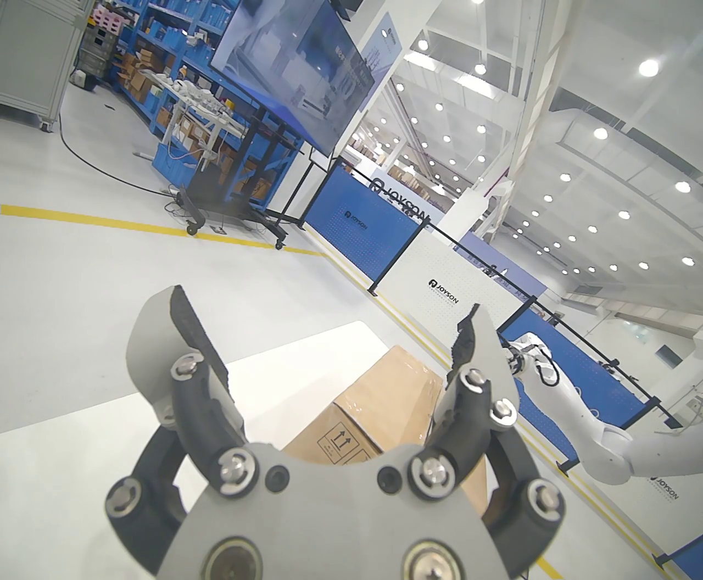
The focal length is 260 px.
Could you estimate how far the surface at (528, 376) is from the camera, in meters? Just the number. 0.56
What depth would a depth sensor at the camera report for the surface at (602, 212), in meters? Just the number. 4.75
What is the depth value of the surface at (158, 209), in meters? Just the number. 1.98
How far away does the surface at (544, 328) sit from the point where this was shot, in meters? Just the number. 2.62
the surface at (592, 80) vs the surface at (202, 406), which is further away surface at (592, 80)
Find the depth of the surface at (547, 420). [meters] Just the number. 2.67
